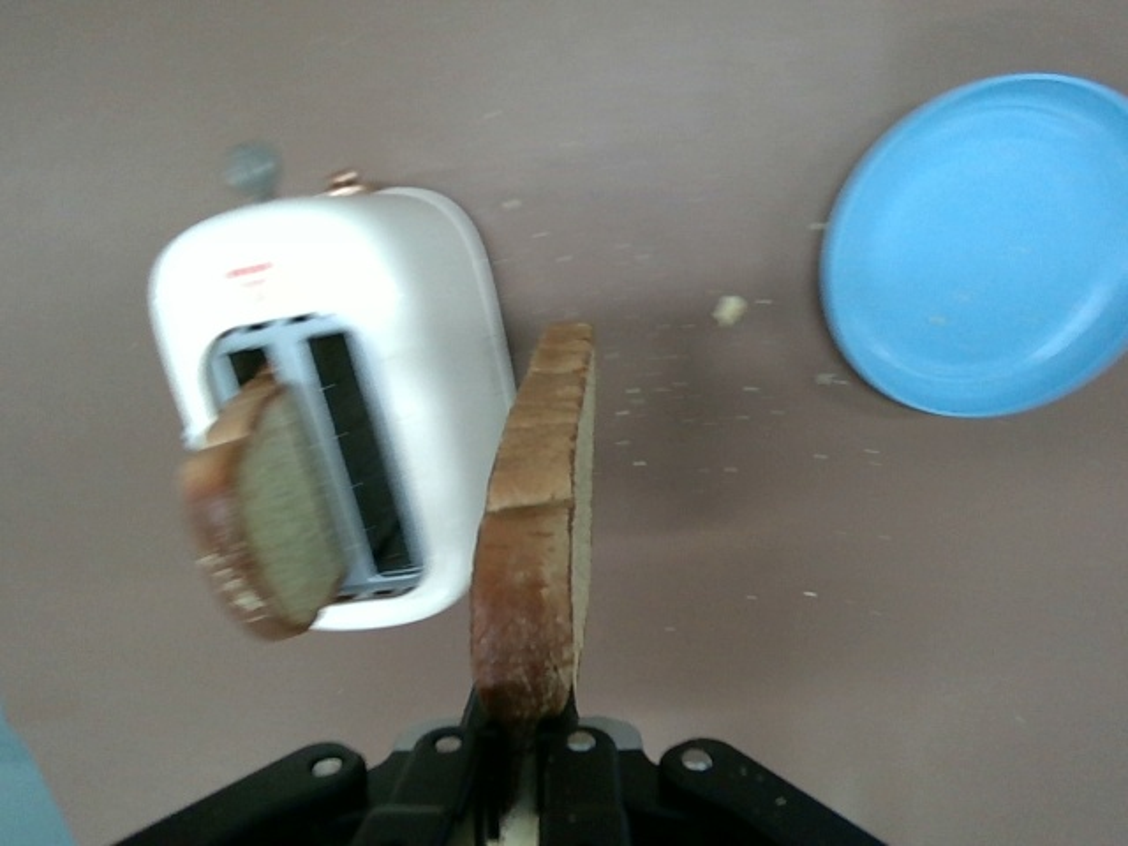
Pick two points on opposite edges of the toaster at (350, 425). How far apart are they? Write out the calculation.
True size ~ 21.5 cm
Edge pixels: (298, 198), (396, 622)
Size in the image = sqrt((396 - 298)**2 + (622 - 198)**2) = 435 px
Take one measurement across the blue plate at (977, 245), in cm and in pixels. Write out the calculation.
True size ~ 19.8 cm
Edge pixels: (974, 83), (974, 415)
Size in the image = 415 - 83 = 332 px
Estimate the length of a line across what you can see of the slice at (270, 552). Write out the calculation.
True size ~ 10.6 cm
Edge pixels: (229, 402), (293, 633)
Size in the image = sqrt((293 - 229)**2 + (633 - 402)**2) = 240 px
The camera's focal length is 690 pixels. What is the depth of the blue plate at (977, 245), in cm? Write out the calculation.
Depth = focal length * true size / size in the image = 690 * 19.8 / 332 = 41.2 cm
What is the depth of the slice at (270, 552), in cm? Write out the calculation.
Depth = focal length * true size / size in the image = 690 * 10.6 / 240 = 30.5 cm
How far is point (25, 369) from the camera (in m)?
0.508
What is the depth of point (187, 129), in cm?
44.2
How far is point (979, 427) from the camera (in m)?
0.462
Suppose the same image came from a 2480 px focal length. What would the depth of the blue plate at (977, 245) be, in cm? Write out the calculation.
Depth = focal length * true size / size in the image = 2480 * 19.8 / 332 = 147.9 cm
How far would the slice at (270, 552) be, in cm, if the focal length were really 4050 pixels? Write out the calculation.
Depth = focal length * true size / size in the image = 4050 * 10.6 / 240 = 178.9 cm
